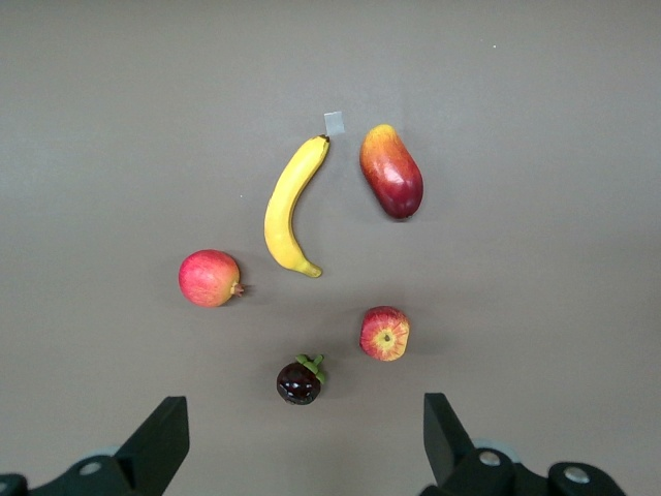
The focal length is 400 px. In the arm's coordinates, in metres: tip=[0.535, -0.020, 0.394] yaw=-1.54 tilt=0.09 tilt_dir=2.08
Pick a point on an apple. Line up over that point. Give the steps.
Apple: pixel (384, 333)
Going straight down, the gripper lands at: (349, 259)
Offset right in the picture ≈ 0.046 m
Offset up in the picture ≈ -0.084 m
Picture right, in the arm's axes = (cos(yaw), sin(yaw)) = (cos(-1.54), sin(-1.54)) = (0.031, -1.000)
Picture up, in the arm's axes = (-sin(yaw), cos(yaw)) = (1.000, 0.031)
Move = offset right × picture right + offset up × picture up = 0.046 × (0.031, -1.000) + (-0.084) × (1.000, 0.031) = (-0.083, -0.049) m
New position = tip + move = (0.535, -0.020) + (-0.083, -0.049) = (0.452, -0.069) m
Length of the move = √((-0.083)² + (-0.049)²) = 0.096 m
Lined up to begin with (within 0.02 m)? 0.096 ≥ 0.02, so no
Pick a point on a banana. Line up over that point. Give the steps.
Banana: pixel (306, 160)
Going straight down, the gripper lands at: (349, 259)
Offset right in the picture ≈ -0.053 m
Offset up in the picture ≈ 0.135 m
Picture right, in the arm's axes = (cos(yaw), sin(yaw)) = (cos(-1.54), sin(-1.54)) = (0.031, -1.000)
Picture up, in the arm's axes = (-sin(yaw), cos(yaw)) = (1.000, 0.031)
Move = offset right × picture right + offset up × picture up = -0.053 × (0.031, -1.000) + 0.135 × (1.000, 0.031) = (0.133, 0.057) m
New position = tip + move = (0.535, -0.020) + (0.133, 0.057) = (0.668, 0.037) m
Length of the move = √(0.133² + 0.057²) = 0.145 m
Lined up to begin with (within 0.02 m)? 0.145 ≥ 0.02, so no
